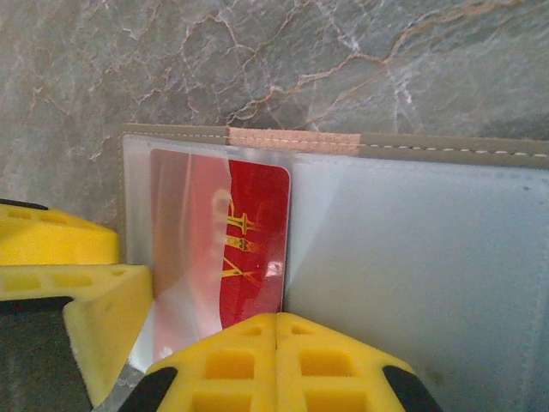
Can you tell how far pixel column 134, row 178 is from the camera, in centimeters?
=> Roughly 14.0 cm
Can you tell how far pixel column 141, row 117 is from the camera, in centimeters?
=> Roughly 13.7 cm
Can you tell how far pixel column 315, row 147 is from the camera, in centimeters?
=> Roughly 9.0 cm
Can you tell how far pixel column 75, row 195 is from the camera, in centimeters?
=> Roughly 17.7 cm
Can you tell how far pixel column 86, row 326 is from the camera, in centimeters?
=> Roughly 8.8 cm
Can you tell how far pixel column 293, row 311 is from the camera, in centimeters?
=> Roughly 9.6 cm
